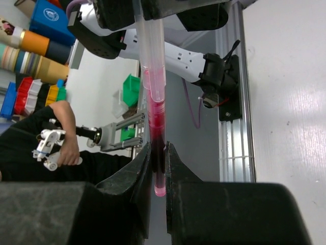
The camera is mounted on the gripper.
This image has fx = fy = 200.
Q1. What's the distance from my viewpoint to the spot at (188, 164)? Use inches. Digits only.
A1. 25.7

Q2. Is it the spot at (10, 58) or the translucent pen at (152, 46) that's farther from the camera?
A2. spot at (10, 58)

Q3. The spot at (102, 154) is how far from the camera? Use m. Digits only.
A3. 1.130

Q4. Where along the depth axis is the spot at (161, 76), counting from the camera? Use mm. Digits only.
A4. 94

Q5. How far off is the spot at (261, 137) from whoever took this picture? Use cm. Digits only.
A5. 48.6

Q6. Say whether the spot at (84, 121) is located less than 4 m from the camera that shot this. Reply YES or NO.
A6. YES

